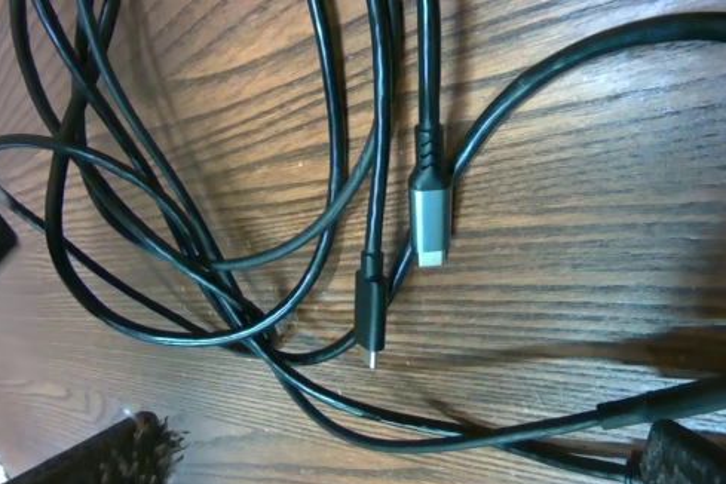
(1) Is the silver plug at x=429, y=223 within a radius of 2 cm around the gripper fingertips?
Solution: No.
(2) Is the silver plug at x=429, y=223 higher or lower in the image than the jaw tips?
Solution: Higher.
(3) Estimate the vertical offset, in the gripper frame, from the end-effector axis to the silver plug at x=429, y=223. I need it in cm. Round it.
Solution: Up: 3 cm.
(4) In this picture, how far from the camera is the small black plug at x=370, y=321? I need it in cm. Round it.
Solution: 14 cm.
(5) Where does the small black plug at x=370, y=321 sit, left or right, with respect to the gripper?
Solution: Left.
